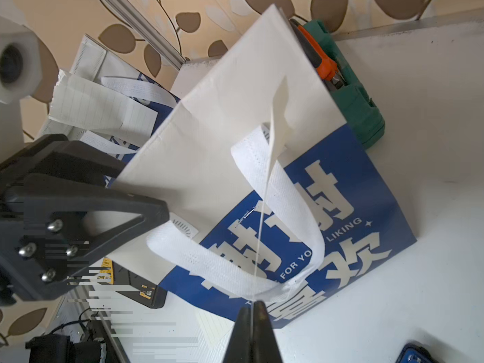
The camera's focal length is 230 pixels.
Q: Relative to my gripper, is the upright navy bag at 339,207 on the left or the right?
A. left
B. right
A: B. right
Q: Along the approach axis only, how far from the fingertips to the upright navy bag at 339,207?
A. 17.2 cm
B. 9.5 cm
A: B. 9.5 cm
